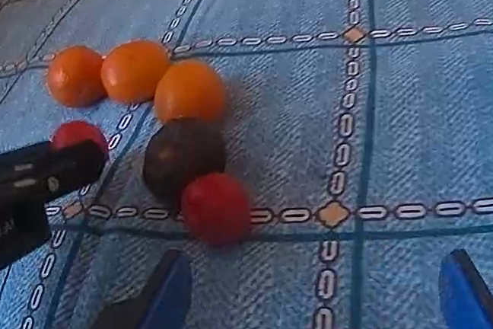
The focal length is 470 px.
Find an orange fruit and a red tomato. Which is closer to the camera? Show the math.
Orange fruit: pixel (132, 68), depth ≈ 24.5 cm
Red tomato: pixel (212, 199), depth ≈ 17.4 cm
Compare the depths: 17.4 < 24.5
Closer to the camera: red tomato
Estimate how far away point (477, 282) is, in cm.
9.6
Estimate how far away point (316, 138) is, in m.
0.216
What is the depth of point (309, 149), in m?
0.213
